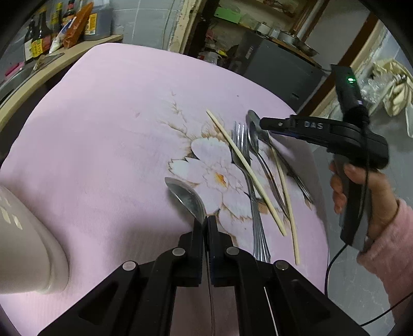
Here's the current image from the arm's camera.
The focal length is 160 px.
Q: Checking: how far is the surface at column 249, row 105 from my camera right now?
A: Approximately 0.253m
Q: What is the depth value of the spoon at column 187, row 200?
A: Approximately 0.131m
Q: Please tell me the depth of the surface at column 197, row 292 as seen from the camera.
A: Approximately 0.102m
Q: Which sits in front relative to the camera, the pink cloth at column 103, row 142 or the surface at column 197, row 98?
A: The pink cloth at column 103, row 142
